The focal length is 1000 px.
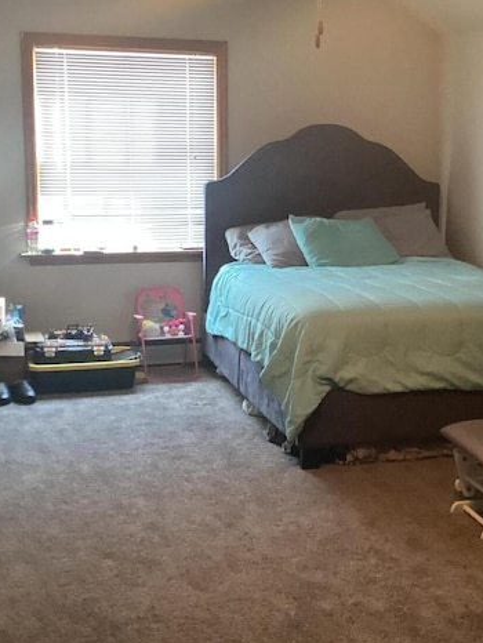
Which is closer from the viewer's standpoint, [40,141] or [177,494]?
[177,494]

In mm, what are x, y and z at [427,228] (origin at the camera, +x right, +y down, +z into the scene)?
(1154, -579, 6145)

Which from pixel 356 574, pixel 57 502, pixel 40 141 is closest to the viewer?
pixel 356 574

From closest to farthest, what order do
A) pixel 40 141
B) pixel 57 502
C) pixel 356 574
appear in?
pixel 356 574, pixel 57 502, pixel 40 141

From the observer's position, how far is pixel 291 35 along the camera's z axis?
626 cm

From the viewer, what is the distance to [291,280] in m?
5.09

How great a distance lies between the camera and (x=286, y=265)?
5671 millimetres

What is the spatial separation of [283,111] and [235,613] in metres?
3.98

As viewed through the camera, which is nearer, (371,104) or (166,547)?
(166,547)

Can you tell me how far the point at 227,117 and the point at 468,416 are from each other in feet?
8.97

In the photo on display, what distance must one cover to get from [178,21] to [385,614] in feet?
13.7

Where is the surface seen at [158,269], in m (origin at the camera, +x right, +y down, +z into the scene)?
(-0.52, -0.32, 6.28)

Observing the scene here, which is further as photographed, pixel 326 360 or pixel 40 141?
pixel 40 141

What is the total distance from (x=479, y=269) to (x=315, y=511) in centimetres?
229

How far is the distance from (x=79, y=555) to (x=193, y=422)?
64.3 inches

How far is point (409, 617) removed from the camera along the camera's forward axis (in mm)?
2995

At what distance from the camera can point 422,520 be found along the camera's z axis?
12.3 ft

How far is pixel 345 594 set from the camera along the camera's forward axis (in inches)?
124

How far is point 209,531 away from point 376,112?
366 cm

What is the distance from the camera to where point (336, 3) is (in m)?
6.25

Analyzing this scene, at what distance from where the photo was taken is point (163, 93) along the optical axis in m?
6.17

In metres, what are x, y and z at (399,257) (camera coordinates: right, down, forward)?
(0.95, -0.38, 5.93)

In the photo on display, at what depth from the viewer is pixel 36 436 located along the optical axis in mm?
4855
